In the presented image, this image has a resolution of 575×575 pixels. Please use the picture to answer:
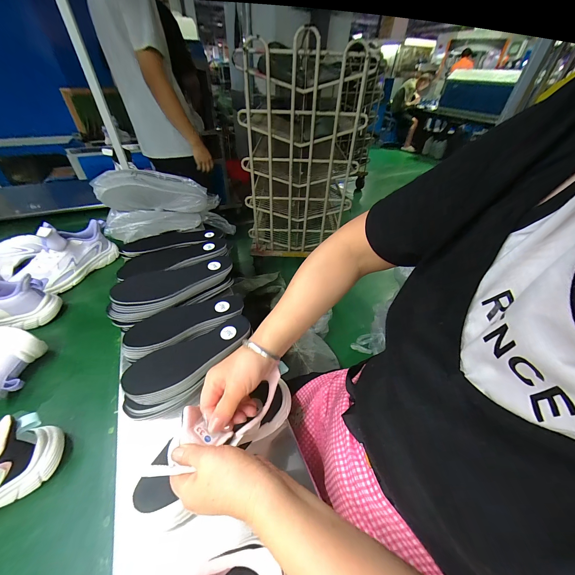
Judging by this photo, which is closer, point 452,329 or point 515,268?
point 515,268

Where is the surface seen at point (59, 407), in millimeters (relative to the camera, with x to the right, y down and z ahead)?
(-379, 200, 410)

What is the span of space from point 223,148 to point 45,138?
1.353 metres

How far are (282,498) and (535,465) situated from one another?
0.173m

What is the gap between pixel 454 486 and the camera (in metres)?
0.157

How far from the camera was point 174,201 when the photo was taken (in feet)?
2.402

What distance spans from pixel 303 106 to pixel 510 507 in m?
1.549

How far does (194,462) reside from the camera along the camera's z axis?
9.19 inches

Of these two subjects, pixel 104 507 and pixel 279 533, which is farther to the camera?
pixel 104 507

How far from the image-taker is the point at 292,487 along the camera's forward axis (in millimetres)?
217

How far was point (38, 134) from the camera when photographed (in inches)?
75.69

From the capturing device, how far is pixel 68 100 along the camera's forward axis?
1.773 metres

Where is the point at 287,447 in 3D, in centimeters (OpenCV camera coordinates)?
(0.0, 29.8, 45.8)

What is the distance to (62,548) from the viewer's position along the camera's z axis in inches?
11.60

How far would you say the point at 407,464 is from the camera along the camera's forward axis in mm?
200

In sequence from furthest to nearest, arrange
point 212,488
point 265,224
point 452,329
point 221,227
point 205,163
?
point 265,224
point 205,163
point 221,227
point 212,488
point 452,329

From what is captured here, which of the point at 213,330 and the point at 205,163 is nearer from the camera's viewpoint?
the point at 213,330

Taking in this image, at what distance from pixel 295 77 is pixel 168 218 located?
922 millimetres

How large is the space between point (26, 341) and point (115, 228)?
37.4cm

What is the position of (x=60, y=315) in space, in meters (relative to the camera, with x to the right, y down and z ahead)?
(-0.527, 0.066, 0.574)

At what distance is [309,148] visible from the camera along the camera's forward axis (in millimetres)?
1365

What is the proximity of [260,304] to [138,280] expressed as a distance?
2.211 ft

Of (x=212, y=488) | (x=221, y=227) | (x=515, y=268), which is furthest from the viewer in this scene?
(x=221, y=227)
